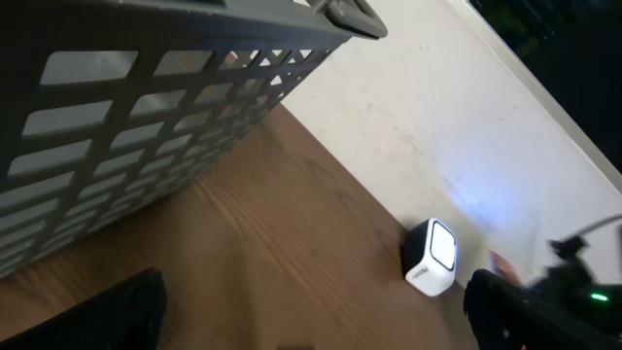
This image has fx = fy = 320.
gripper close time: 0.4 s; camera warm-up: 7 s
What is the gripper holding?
The gripper doesn't appear to be holding anything.
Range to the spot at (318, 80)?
approximately 63.3 centimeters
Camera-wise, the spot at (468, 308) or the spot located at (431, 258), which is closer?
the spot at (468, 308)
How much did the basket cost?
Can't tell from the photo.
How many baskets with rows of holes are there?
There is one basket with rows of holes.
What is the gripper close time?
0.4 s
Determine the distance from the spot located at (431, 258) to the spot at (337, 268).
approximately 19.3 centimeters
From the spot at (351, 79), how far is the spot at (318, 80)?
approximately 6.7 centimeters
